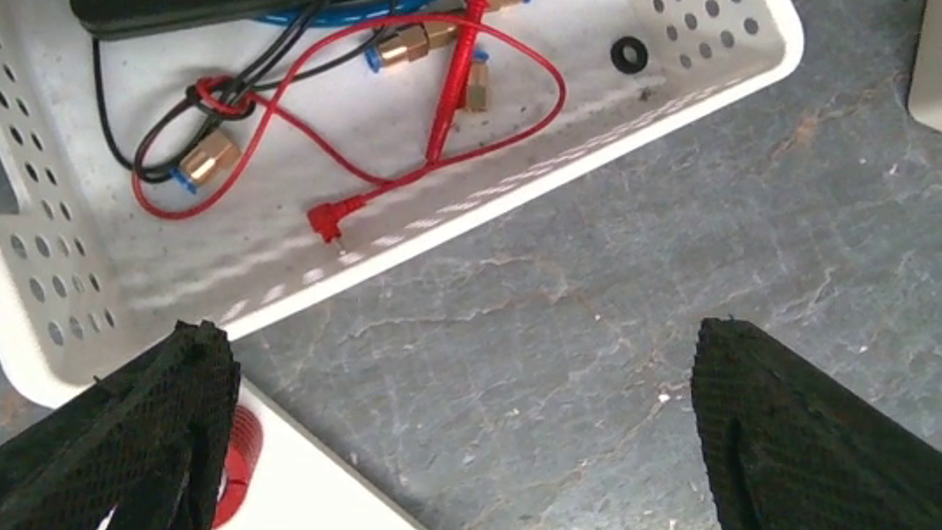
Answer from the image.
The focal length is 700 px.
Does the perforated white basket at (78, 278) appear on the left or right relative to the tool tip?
Left.
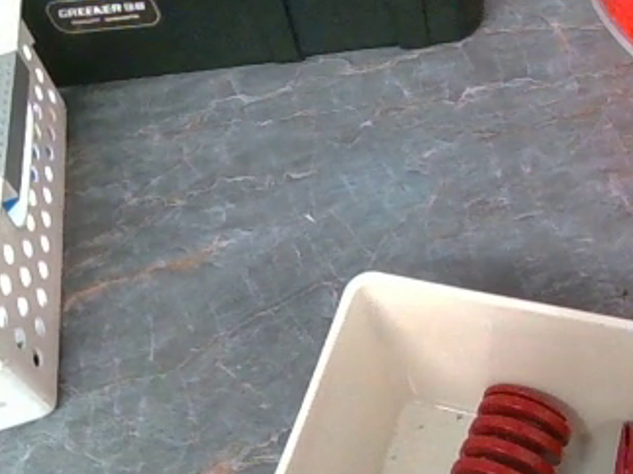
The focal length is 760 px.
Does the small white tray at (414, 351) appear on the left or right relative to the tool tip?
Right.
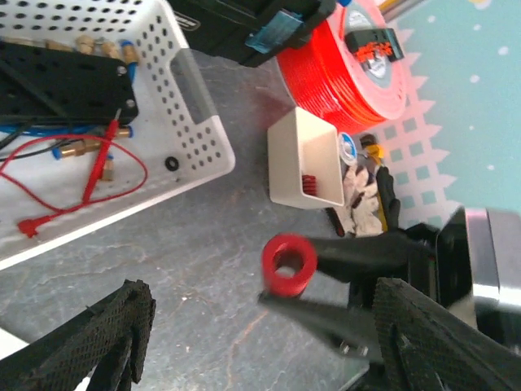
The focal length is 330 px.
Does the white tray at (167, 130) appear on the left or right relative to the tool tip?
Left.
